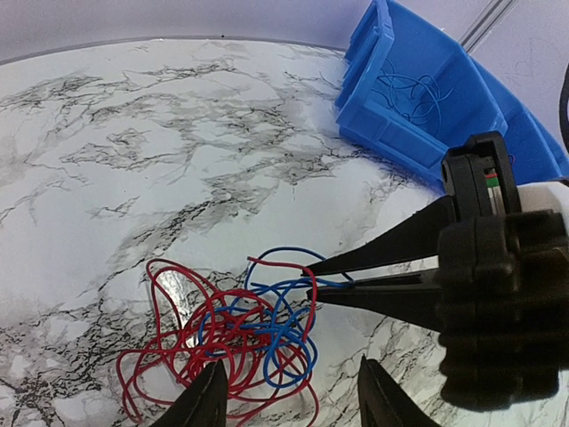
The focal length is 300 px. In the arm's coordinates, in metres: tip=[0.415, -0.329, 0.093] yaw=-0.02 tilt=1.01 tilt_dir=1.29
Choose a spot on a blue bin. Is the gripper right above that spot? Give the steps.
Blue bin: pixel (374, 55)
Where the gripper would land: (240, 376)
Offset right in the image ≈ 0.074 m
Offset up in the image ≈ 0.234 m
Image right, in the arm's axes = (cos(yaw), sin(yaw)) = (cos(-0.02), sin(-0.02)) = (1.000, -0.020)
Image up, in the arm's axes = (-sin(yaw), cos(yaw)) = (0.020, 1.000)
Move = offset right × image right + offset up × image up = 0.074 × (1.000, -0.020) + 0.234 × (0.020, 1.000) = (0.079, 0.233) m
Goal = tip + move = (0.415, -0.329) + (0.079, 0.233) = (0.494, -0.096) m
Length of the move = √(0.079² + 0.233²) = 0.246 m
Lined up (within 0.02 m)? 0.246 ≥ 0.02, so no
